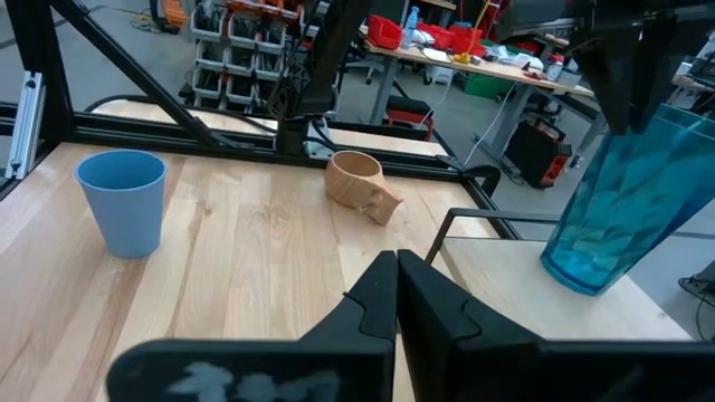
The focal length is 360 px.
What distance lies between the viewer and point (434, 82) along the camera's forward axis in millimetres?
4756

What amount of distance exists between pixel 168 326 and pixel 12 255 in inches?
7.66

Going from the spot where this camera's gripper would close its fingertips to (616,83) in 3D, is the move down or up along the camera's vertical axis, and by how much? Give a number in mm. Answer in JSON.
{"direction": "up", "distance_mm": 103}

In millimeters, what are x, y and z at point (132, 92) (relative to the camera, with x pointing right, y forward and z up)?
(-1603, 2527, 780)

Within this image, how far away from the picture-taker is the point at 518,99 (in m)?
3.016

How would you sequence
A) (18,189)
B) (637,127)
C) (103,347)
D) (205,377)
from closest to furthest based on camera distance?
(205,377), (637,127), (103,347), (18,189)

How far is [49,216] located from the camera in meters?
0.440

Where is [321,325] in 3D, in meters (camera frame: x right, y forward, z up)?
(-0.007, 0.063, -0.022)

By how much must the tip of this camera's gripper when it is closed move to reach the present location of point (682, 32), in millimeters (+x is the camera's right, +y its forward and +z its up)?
(197, 121, 127)

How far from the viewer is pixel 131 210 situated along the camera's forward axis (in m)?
0.370

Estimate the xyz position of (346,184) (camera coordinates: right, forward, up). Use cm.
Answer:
(-1.9, 57.4, 2.8)

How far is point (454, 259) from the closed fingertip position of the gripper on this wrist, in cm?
22.6

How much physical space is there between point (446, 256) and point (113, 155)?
1.226ft

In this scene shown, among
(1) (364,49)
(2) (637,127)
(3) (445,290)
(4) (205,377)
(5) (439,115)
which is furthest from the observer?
(5) (439,115)

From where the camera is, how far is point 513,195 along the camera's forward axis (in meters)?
2.729

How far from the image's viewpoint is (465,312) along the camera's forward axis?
0.218 ft

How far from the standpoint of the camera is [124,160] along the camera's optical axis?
40.6 centimetres

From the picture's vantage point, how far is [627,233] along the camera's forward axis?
287 mm

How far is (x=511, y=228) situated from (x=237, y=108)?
1999mm

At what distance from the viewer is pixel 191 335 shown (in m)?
0.359

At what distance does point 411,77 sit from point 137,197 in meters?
4.750

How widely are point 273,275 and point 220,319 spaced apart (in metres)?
0.085

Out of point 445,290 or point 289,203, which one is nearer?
point 445,290

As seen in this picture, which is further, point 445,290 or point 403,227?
point 403,227

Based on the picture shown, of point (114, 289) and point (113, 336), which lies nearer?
point (113, 336)

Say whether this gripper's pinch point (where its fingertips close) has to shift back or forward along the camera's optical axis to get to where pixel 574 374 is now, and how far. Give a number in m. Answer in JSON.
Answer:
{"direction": "back", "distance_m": 0.074}

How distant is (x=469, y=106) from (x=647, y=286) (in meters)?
2.697
